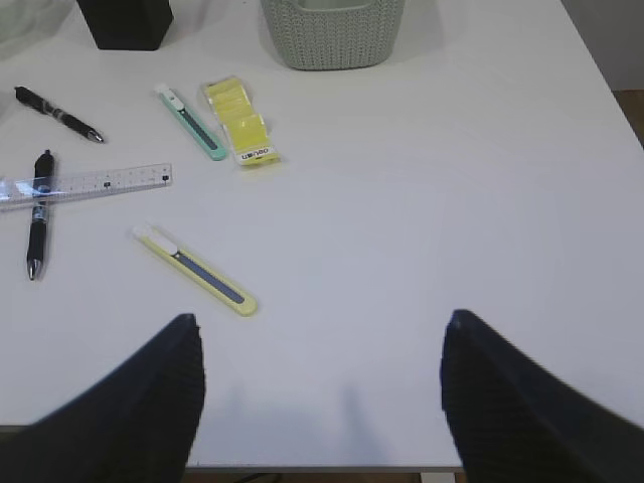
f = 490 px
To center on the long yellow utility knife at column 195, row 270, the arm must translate left.
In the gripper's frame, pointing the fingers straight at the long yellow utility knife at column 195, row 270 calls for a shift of 91 mm left and 117 mm down.
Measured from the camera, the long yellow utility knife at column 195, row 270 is 381 mm away.
